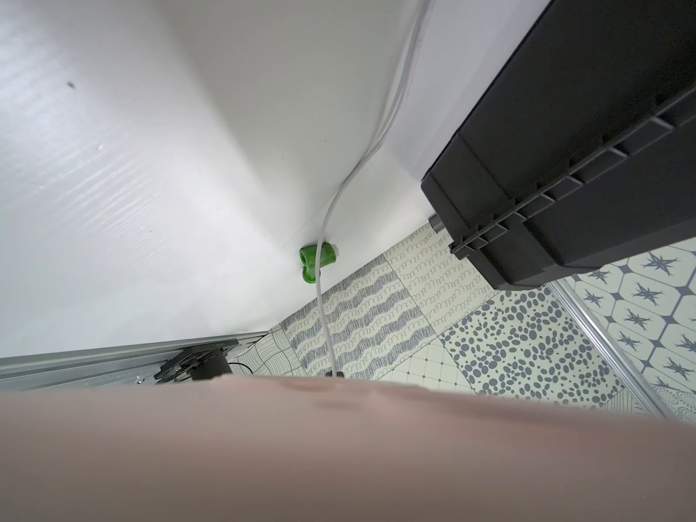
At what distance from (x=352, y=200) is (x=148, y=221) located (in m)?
0.19

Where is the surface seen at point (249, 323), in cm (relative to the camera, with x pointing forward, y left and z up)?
(52.9, 18.3, -10.8)

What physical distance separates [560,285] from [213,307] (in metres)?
0.86

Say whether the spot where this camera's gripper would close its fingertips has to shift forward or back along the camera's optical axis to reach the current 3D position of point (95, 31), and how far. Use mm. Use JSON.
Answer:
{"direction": "back", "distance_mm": 22}

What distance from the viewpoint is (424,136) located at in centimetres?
27.2

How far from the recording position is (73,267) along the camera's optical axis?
0.14 meters

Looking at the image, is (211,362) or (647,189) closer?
(647,189)

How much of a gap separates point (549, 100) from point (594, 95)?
0.095 ft

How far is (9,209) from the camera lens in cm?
9.8

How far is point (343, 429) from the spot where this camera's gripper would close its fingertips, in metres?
0.01

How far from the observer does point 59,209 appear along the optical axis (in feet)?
0.36

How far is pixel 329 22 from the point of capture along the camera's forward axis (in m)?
0.12

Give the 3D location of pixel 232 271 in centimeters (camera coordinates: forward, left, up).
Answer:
(26.5, 10.9, -0.9)

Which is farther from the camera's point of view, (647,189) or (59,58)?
(647,189)

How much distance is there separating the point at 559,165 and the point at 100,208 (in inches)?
11.85

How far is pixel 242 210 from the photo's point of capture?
0.19 metres

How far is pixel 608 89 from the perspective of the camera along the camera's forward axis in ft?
0.63

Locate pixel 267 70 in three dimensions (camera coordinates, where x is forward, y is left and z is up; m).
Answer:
(0.117, 0.034, 0.074)

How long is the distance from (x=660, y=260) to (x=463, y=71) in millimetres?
617

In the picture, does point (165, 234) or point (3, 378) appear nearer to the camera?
point (165, 234)

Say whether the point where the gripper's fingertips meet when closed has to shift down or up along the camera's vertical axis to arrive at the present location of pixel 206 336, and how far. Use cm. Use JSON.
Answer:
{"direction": "down", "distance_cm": 5.4}

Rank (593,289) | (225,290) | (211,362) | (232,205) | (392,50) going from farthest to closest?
1. (593,289)
2. (211,362)
3. (225,290)
4. (232,205)
5. (392,50)

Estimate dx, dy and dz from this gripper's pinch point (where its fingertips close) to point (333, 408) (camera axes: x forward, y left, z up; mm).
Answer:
(5, -3, 1)

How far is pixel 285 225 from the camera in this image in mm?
253

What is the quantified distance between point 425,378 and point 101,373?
0.70 m

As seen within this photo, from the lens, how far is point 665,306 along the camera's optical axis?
0.62 meters

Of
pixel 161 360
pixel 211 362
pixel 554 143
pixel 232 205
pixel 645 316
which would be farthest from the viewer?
pixel 645 316
